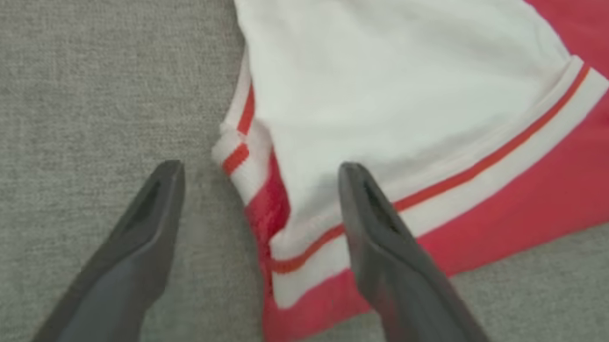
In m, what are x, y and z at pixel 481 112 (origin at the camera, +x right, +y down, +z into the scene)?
(0.059, -0.020, 0.152)

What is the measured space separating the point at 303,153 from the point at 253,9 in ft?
0.188

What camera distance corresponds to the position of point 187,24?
0.466ft

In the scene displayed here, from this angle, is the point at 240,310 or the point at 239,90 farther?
the point at 239,90

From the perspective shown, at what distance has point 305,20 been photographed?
0.141 m

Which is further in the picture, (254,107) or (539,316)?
(539,316)

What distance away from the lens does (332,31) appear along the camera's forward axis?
0.143 meters

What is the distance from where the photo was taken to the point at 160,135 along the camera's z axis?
0.405 feet

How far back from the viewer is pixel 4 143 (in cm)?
10.7

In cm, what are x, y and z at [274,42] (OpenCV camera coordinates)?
(-1.0, -4.2, 13.9)

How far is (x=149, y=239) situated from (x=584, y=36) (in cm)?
22.7

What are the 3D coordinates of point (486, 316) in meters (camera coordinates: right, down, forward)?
(0.057, 0.045, 0.143)

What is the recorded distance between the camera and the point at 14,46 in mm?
118

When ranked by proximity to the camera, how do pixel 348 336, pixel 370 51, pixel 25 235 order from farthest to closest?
pixel 370 51
pixel 348 336
pixel 25 235

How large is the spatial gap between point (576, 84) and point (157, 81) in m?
0.154

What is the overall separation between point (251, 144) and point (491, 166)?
0.265 feet

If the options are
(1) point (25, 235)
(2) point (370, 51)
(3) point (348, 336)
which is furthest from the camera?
(2) point (370, 51)

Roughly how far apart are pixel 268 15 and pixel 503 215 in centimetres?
10.3

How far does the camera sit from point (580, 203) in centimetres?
16.9

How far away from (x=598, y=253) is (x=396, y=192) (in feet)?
0.290

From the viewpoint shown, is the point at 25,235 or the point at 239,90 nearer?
the point at 25,235

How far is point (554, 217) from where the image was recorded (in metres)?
0.163

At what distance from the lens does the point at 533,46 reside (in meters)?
0.166
